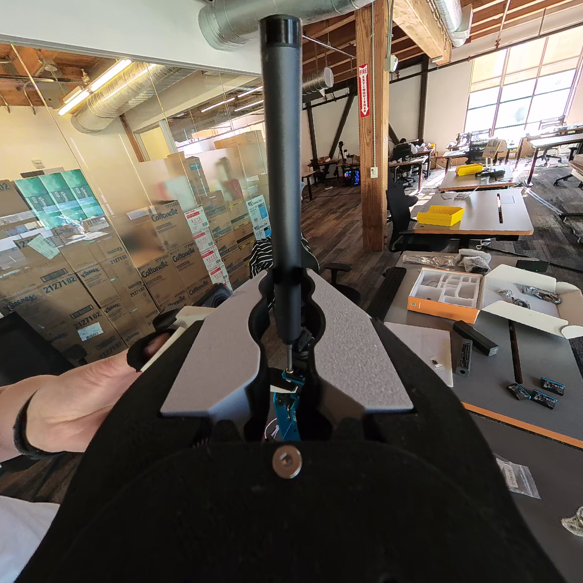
how far the spot at (550, 265) from the spot at (361, 67)
(a) 2.9 m
(b) 1.7 m
Answer:
a
What's the camera depth reading for the spot at (377, 267)?
(a) 3.2 m
(b) 6.8 m
Answer:
a
does the camera sit more than 0.6 m from the spot at (519, 283)
(a) Yes
(b) No
Answer:
a
camera to the spot at (550, 265) distance pls
(a) 1.5 m
(b) 2.6 m
(c) 4.7 m
(d) 8.3 m
Answer:
b
distance camera the spot at (76, 305)
(a) 2.9 m
(b) 2.0 m
Answer:
b
Tell me if the spot at (289, 174) is farther away than the spot at (97, 264).
(a) No
(b) Yes
Answer:
a
How far into the scene is the spot at (361, 67), counting from the camera?
(a) 2.6 m
(b) 5.3 m
(c) 1.3 m
(d) 10.5 m
Answer:
a
